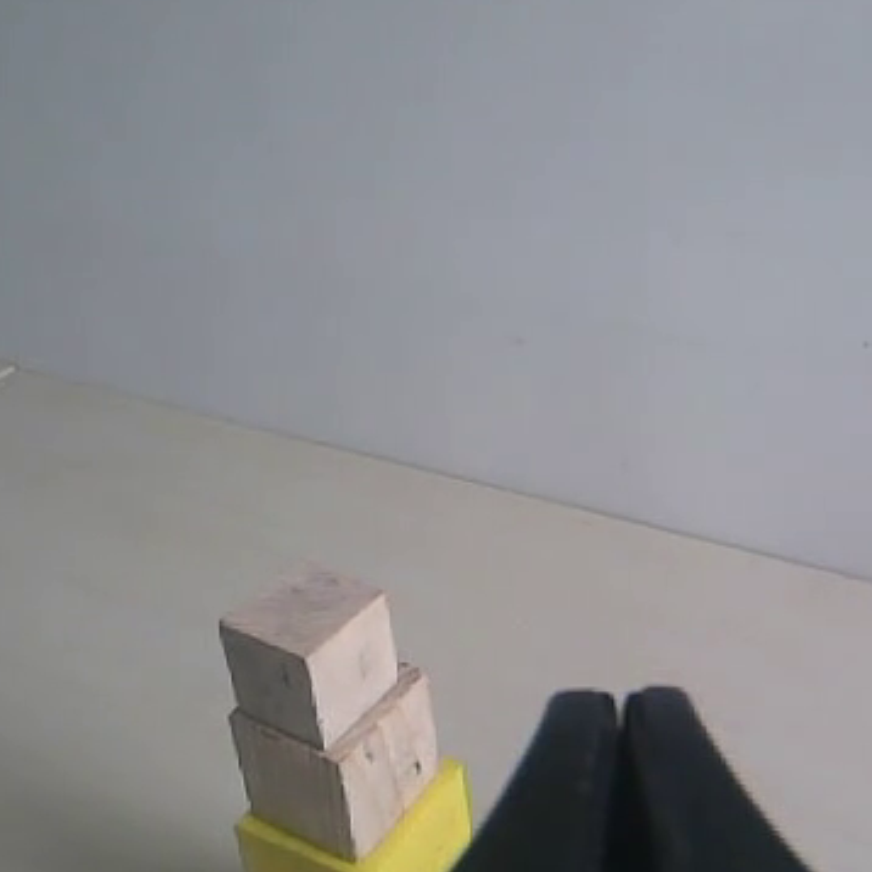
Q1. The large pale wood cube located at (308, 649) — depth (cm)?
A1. The depth is 37.6 centimeters.

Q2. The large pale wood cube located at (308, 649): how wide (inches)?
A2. Close to 2.3 inches.

